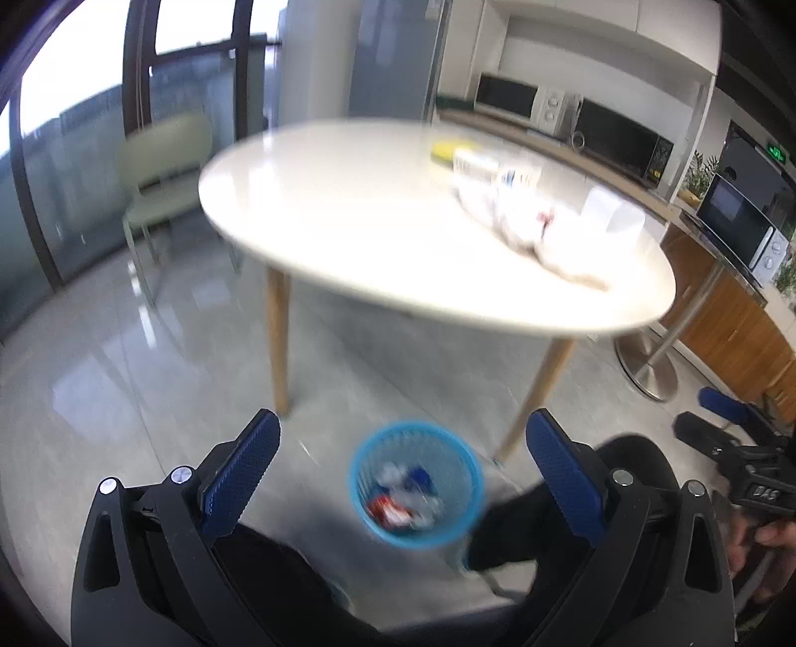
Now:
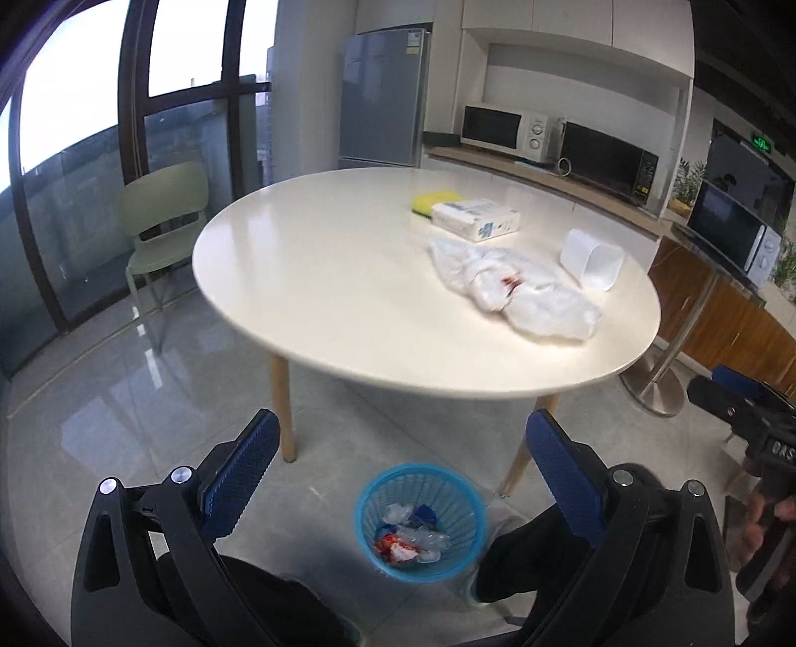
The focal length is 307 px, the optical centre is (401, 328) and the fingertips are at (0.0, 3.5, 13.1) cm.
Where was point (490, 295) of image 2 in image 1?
[521, 231]
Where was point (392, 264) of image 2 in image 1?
[416, 197]
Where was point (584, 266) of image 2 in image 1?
[606, 224]
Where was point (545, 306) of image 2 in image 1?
[575, 246]
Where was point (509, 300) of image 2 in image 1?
[541, 237]
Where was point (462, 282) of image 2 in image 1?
[492, 218]
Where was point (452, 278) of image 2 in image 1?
[481, 214]
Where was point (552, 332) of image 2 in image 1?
[583, 272]
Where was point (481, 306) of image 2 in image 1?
[512, 241]
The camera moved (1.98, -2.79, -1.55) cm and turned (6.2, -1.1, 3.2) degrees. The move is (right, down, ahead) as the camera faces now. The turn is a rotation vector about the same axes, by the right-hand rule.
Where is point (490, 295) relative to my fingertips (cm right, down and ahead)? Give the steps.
In image 1: (521, 231)
Lens distortion: too large to triangulate
Depth by eye ~ 21.3 cm
Right of the camera ~ 6.4 cm
Down from the camera ~ -2.4 cm
From the fingertips = (right, down, depth) - fingertips = (6.4, -2.4, 21.3) - (0.0, 3.5, 13.1) = (6.4, -5.9, 8.2) cm
Would the fingertips close on that exact spot? no
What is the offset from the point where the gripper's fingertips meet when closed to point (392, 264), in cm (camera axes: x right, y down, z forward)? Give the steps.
In image 1: (416, 197)
Lens distortion: too large to triangulate
Depth by eye ~ 28.4 cm
Right of the camera = (x - centre x) * depth / focal length = (392 - 401) * 28.4 / 307 = -0.8 cm
Down from the camera = (y - centre y) * depth / focal length = (264 - 328) * 28.4 / 307 = -5.9 cm
From the fingertips = (right, down, depth) - fingertips = (-0.8, -5.9, 28.4) - (0.0, 3.5, 13.1) = (-0.8, -9.4, 15.3) cm
Would the fingertips close on that exact spot? no
